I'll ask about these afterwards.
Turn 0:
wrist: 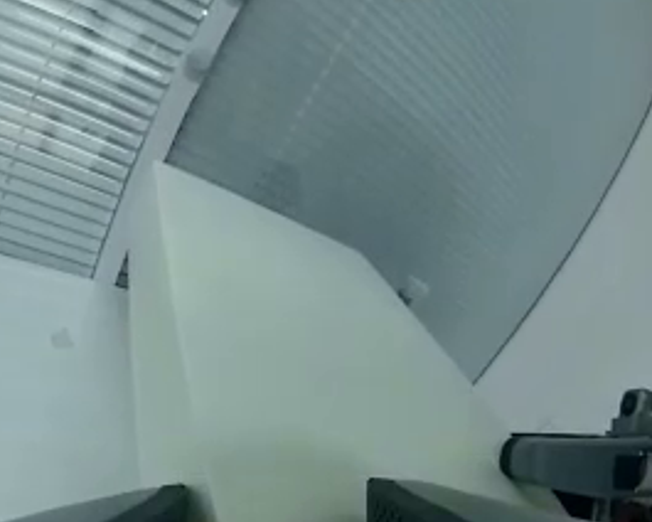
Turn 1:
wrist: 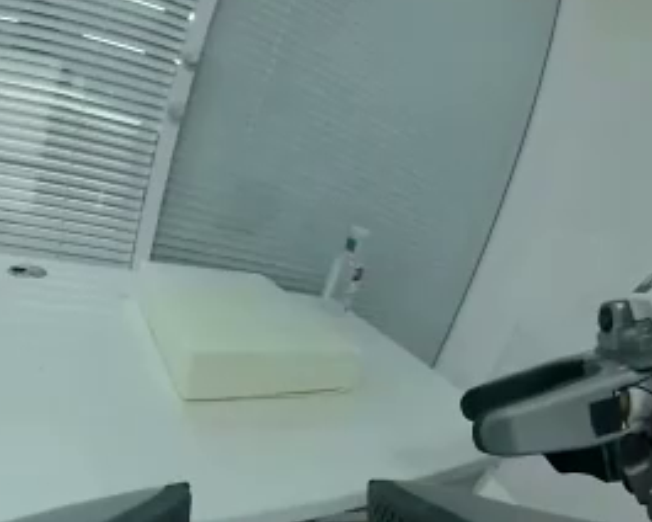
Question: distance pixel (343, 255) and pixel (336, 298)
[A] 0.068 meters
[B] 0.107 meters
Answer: [B] 0.107 meters

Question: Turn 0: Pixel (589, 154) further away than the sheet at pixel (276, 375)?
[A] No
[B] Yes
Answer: [B] Yes

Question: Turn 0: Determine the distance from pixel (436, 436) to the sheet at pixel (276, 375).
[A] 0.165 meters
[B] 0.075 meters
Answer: [B] 0.075 meters

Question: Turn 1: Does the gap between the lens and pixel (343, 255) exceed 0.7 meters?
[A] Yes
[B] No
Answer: [A] Yes

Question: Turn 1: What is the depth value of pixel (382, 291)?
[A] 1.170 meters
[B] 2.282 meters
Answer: [A] 1.170 meters

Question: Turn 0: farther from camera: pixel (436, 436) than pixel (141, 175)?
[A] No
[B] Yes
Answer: [A] No

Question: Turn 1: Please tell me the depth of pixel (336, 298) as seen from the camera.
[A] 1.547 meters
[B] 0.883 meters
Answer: [B] 0.883 meters

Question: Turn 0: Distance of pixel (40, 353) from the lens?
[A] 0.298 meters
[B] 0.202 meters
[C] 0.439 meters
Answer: [A] 0.298 meters

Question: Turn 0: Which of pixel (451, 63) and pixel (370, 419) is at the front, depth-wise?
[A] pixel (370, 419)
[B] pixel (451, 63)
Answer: [A] pixel (370, 419)

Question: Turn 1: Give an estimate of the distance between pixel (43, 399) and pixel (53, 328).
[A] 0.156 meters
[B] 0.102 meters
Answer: [A] 0.156 meters

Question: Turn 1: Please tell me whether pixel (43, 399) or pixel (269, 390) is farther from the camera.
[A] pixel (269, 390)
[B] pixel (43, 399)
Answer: [A] pixel (269, 390)

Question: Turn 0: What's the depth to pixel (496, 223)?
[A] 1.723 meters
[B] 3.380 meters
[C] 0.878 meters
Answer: [C] 0.878 meters

